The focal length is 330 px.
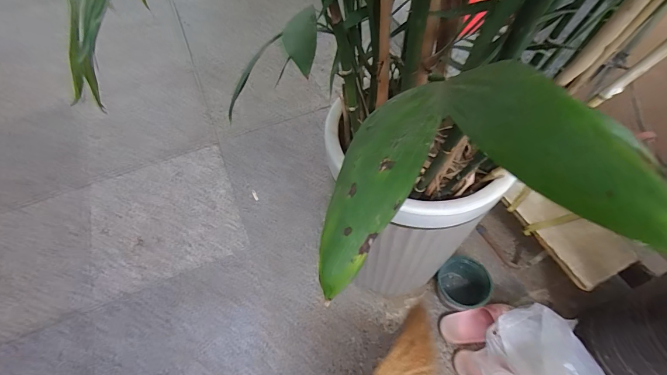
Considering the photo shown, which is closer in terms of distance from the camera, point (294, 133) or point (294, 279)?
point (294, 279)

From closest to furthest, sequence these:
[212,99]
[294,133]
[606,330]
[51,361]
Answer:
[606,330] < [51,361] < [294,133] < [212,99]

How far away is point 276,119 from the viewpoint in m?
1.45

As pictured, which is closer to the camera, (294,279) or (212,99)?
(294,279)

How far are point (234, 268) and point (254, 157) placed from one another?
0.46 metres

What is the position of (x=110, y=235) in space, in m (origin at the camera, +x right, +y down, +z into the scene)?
(-0.770, 0.166, 1.161)

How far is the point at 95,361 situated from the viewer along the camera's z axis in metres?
0.94

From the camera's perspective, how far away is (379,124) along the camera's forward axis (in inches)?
8.87

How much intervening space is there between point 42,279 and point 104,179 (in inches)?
15.60

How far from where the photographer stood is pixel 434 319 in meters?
0.98

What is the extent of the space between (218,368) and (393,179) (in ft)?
3.11

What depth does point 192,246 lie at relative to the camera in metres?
1.13

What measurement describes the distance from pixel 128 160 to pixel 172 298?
2.107ft

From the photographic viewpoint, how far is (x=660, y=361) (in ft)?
2.10

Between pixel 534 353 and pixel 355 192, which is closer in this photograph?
pixel 355 192

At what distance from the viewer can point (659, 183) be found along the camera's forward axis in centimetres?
12.4

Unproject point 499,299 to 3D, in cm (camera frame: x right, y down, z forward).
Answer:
(49.8, 33.6, 100.2)

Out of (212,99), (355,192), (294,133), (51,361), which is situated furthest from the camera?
(212,99)

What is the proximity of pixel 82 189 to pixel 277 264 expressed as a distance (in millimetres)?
823

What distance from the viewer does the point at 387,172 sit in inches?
7.70

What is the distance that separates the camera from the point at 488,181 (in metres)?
0.58

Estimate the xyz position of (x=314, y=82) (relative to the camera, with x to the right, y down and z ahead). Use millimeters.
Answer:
(-86, -488, 1553)

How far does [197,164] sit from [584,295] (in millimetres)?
1383
